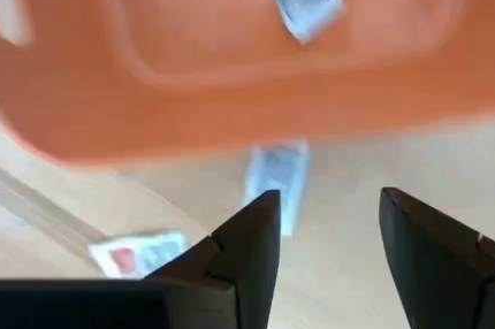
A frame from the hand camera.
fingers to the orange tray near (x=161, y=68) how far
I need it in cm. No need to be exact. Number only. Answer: 13
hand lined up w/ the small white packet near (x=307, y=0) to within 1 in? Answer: No.
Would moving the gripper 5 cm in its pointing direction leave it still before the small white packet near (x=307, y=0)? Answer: Yes.
